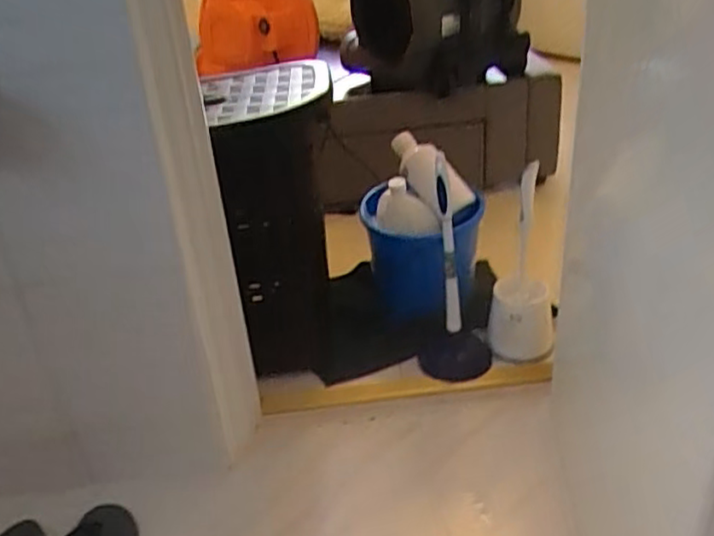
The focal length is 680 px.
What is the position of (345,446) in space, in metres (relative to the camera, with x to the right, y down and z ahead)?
(-0.020, 0.323, 1.225)

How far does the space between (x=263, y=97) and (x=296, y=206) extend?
21.1 cm

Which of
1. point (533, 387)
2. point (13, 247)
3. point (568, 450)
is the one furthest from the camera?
point (533, 387)

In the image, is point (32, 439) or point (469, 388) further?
point (469, 388)

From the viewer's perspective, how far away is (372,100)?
172.8cm

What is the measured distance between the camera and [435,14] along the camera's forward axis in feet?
4.822

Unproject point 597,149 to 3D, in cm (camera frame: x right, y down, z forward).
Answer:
(45.9, -22.6, 129.5)

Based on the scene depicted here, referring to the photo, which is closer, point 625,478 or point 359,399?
point 625,478

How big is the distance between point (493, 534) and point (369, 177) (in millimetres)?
1169

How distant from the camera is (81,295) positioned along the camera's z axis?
1.073 metres

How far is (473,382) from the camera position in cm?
128.9

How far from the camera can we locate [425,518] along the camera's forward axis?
1107 mm

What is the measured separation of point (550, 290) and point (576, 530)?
438mm

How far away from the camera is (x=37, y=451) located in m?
1.160

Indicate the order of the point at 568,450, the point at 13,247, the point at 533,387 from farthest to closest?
the point at 533,387, the point at 568,450, the point at 13,247

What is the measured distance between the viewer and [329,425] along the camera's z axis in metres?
1.261

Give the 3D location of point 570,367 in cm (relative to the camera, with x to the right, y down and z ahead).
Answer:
(40.0, 18.6, 127.2)

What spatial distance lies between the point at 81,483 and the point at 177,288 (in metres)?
0.414

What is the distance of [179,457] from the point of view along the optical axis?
120.4 centimetres

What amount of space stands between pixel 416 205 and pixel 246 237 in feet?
1.183

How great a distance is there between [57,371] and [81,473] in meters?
0.194

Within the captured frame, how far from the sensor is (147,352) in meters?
1.137

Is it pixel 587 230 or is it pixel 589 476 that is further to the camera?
pixel 587 230
